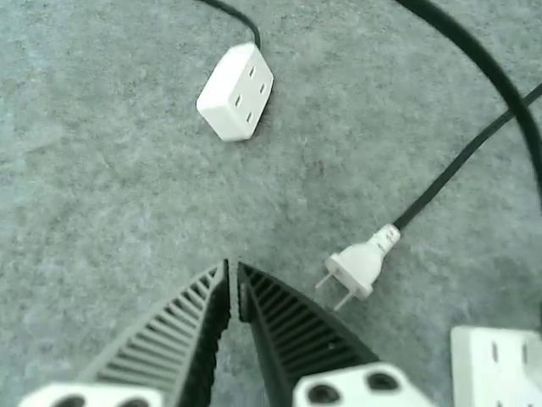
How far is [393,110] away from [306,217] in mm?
85

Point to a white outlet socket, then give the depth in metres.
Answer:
(237,102), 0.186 metres

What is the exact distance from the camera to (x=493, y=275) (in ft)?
0.597

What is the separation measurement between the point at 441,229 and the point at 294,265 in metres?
0.076

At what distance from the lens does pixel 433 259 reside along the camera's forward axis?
0.598ft

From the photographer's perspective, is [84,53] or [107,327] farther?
[84,53]

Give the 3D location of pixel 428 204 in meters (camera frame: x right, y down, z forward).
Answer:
(0.083, 0.003, 0.194)

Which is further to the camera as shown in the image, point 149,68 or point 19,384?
point 149,68

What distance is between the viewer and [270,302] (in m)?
0.100

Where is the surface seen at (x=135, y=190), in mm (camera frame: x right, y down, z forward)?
(-61, -4, 183)

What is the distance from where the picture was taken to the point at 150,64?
0.713ft

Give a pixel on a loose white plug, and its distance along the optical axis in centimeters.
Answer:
(360, 270), 16.5 centimeters

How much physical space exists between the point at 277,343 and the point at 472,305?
5.12 inches

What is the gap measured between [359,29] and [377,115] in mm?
65

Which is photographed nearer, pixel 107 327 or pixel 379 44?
pixel 107 327

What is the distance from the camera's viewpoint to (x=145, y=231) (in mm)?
175

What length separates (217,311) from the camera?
104 mm

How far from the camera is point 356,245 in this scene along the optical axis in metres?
0.173

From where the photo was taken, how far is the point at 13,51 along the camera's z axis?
8.39 inches
